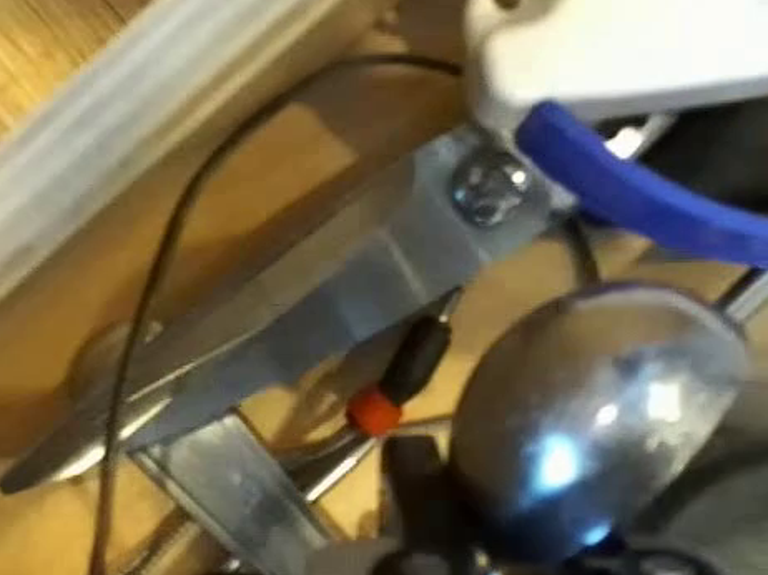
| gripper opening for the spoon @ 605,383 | 1.0 inches. |
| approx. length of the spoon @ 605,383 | 1.4 inches. |
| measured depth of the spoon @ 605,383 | 5.2 inches. |
